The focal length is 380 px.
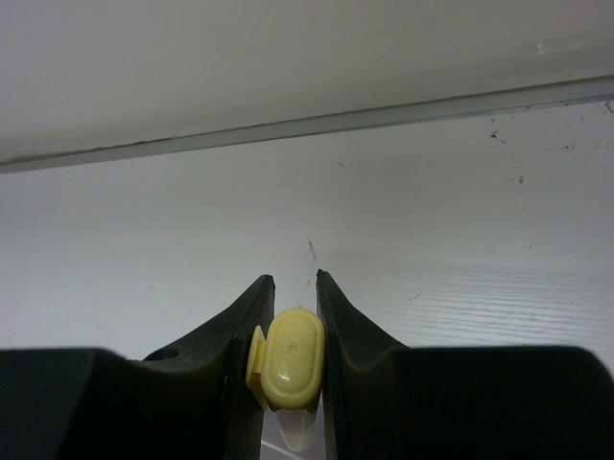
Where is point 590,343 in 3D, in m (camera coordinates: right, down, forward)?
(0.179, 0.070, 0.237)

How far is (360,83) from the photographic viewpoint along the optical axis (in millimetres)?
345

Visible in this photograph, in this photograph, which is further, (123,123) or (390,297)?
(123,123)

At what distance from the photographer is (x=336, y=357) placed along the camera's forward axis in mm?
80

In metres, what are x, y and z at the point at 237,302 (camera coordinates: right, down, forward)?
(-0.021, 0.020, 0.111)

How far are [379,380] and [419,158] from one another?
1.004ft

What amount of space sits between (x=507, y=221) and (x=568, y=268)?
5.1 centimetres

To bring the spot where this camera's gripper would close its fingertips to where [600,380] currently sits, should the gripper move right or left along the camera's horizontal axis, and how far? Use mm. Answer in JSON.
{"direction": "right", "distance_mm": 30}

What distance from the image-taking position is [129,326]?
39.0cm

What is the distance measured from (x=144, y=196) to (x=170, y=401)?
441mm

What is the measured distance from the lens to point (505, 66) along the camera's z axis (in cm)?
30.4

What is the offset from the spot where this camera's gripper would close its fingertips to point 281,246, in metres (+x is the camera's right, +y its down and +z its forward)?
(-0.020, -0.006, 0.201)

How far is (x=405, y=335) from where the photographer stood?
282 millimetres

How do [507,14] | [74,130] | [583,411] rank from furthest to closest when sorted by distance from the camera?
[74,130]
[507,14]
[583,411]

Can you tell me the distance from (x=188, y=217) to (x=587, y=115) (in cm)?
36.9

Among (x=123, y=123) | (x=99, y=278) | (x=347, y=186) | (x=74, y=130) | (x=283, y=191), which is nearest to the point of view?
(x=347, y=186)

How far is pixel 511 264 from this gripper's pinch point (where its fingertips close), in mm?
193

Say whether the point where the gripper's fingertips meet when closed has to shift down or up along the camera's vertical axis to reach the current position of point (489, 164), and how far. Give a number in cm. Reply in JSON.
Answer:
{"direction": "up", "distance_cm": 7.4}

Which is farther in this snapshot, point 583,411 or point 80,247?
point 80,247

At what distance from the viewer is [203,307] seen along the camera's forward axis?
1.187 ft

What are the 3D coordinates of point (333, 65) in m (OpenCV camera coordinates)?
(0.021, -0.145, 0.328)

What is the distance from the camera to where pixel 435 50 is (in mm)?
297

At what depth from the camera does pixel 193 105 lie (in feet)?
1.351

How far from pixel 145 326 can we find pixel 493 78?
1.305 feet

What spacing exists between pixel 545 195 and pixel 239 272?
262mm

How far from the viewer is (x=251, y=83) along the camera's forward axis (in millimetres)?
364

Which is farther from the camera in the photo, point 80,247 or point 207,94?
point 80,247
